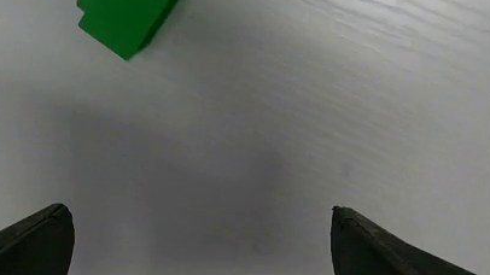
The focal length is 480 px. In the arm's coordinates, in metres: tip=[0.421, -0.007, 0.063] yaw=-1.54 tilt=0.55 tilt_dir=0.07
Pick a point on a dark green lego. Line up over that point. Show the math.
Dark green lego: pixel (124, 9)
Where the gripper would land: (207, 165)
Offset right in the picture ≈ -0.023 m
Offset up in the picture ≈ 0.062 m
Picture right, in the arm's axes = (cos(yaw), sin(yaw)) = (cos(-1.54), sin(-1.54)) = (0.031, -1.000)
Picture up, in the arm's axes = (-sin(yaw), cos(yaw)) = (1.000, 0.031)
Move = offset right · picture right + offset up · picture up = -0.023 · (0.031, -1.000) + 0.062 · (1.000, 0.031) = (0.061, 0.025) m
New position = tip + move = (0.421, -0.007) + (0.061, 0.025) = (0.482, 0.018) m
Length of the move = √(0.061² + 0.025²) = 0.066 m
Already lined up (within 0.02 m)? 0.066 ≥ 0.02, so no
